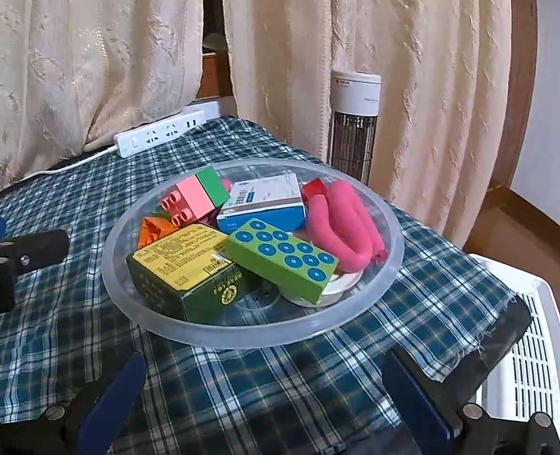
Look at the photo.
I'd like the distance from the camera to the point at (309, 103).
56.5cm
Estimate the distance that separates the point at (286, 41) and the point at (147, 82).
28.7cm
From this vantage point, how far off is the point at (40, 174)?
46.3cm
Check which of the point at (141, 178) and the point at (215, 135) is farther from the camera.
the point at (215, 135)
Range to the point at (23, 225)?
29.6cm
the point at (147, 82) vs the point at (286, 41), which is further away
the point at (286, 41)
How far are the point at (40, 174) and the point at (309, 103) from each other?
60.1cm
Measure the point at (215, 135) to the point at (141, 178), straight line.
19.6cm
